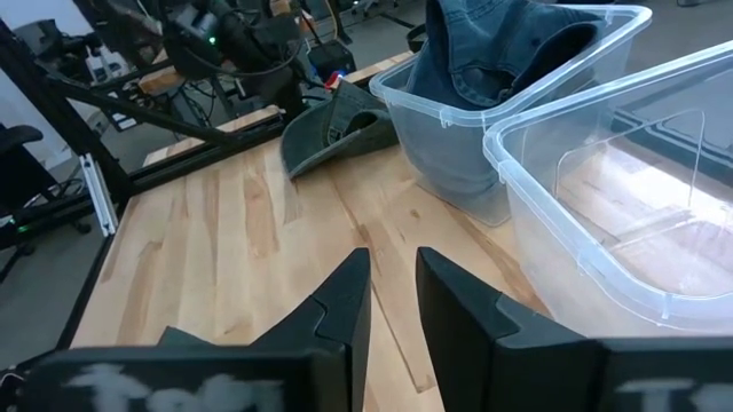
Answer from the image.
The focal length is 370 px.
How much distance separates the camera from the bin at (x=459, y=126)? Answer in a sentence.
The estimated depth of the bin at (x=459, y=126) from the camera is 330 millimetres.
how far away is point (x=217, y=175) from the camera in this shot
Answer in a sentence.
Along the camera's viewing axis, point (x=217, y=175) is 687 millimetres out.
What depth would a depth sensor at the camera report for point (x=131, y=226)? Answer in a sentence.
Point (x=131, y=226) is at a depth of 633 millimetres.
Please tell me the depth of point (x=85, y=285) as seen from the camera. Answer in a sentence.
The range from the camera to point (x=85, y=285) is 536 millimetres.
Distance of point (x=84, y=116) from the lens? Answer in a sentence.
Point (x=84, y=116) has a depth from the camera of 665 millimetres.
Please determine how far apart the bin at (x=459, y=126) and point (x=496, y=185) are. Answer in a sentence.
The 3D distance between the bin at (x=459, y=126) and point (x=496, y=185) comes to 88 millimetres.
